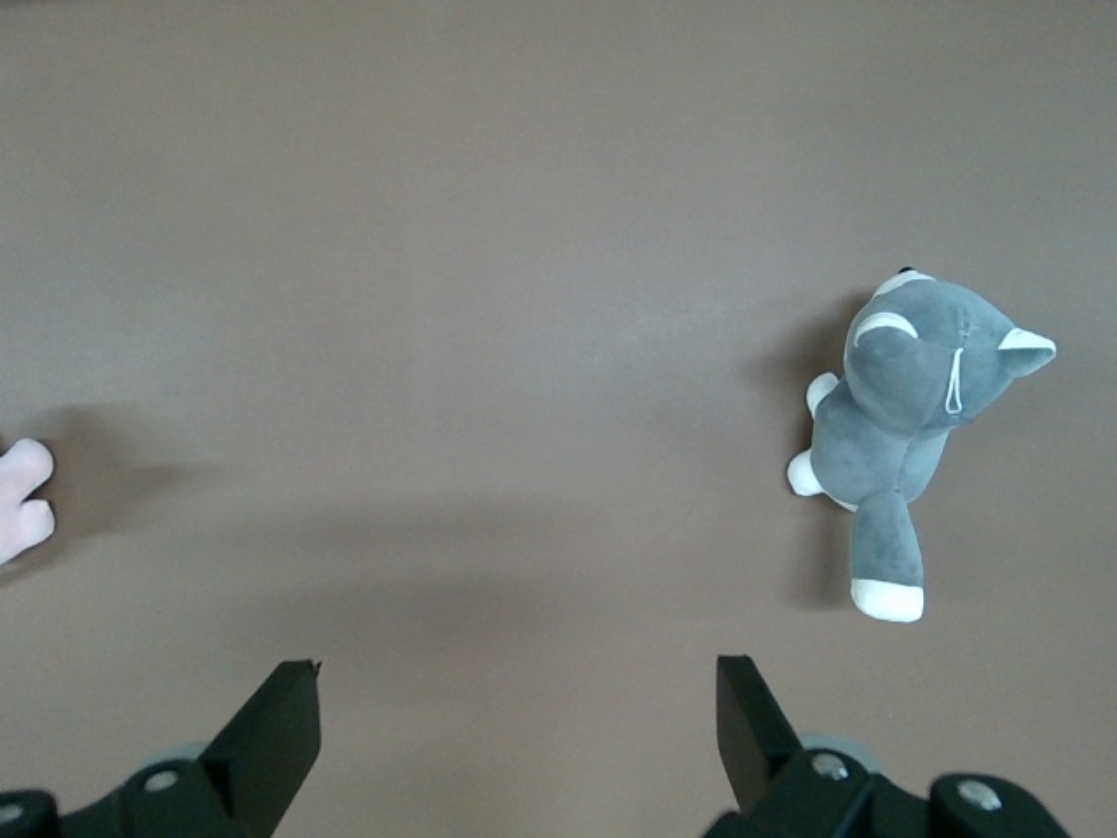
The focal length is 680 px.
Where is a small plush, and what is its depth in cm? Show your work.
Position in the image: (28, 463)
Edge pixels: (27, 439), (27, 549)
Apparent size = 549 - 439 = 110 px
Actual size: about 9.7 cm
Distance = focal length * actual size / apparent size = 680 * 9.7 / 110 = 60.0 cm
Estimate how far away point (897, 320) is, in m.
0.47
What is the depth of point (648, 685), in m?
0.63
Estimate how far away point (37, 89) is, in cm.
60.1
